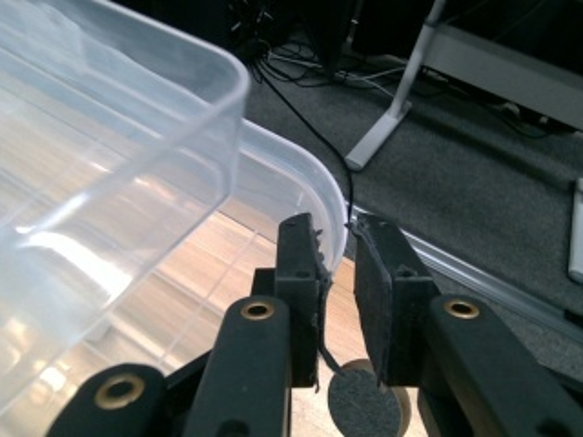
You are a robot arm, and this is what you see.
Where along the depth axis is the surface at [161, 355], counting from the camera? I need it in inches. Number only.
9.0
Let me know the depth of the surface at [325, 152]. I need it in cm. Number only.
137.3
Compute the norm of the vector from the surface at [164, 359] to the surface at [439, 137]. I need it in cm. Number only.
149.6
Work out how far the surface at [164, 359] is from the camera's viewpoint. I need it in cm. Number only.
22.6
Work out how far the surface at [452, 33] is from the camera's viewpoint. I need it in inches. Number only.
49.5
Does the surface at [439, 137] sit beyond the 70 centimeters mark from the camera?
yes
